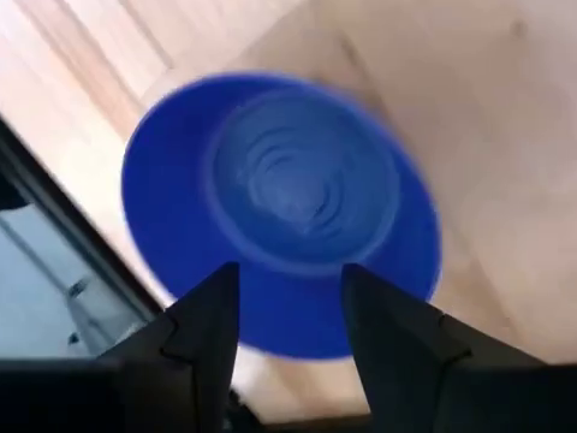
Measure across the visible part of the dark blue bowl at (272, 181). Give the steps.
Real size ≈ 10.2 cm
Edge pixels: (167, 289), (388, 133)
Size in the image = √((388 - 167)² + (289 - 133)²) = 271 px
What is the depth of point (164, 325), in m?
0.070
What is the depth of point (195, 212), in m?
0.168
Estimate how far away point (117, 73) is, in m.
0.174
